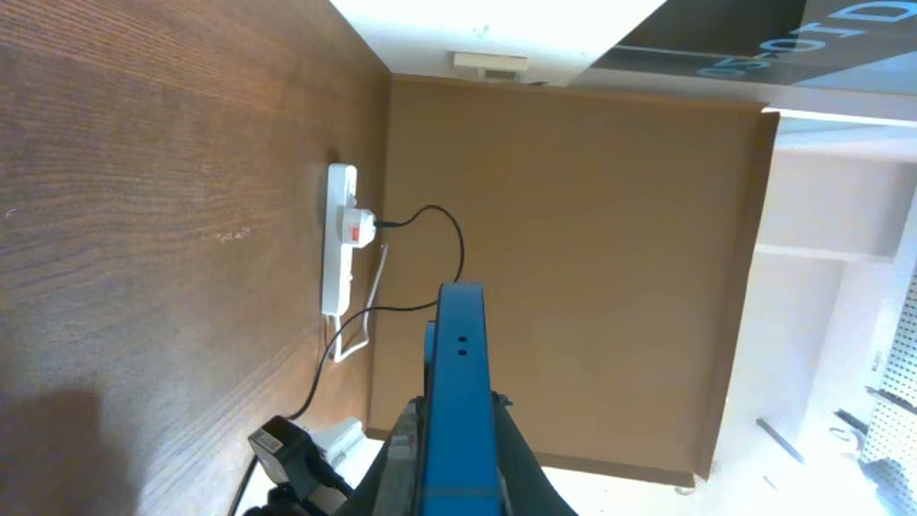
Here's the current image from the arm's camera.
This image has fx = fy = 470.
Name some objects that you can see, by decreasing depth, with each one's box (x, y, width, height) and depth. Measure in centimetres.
- brown board: [370, 77, 408, 407], 99.5 cm
- brown board: [0, 0, 390, 516], 28.4 cm

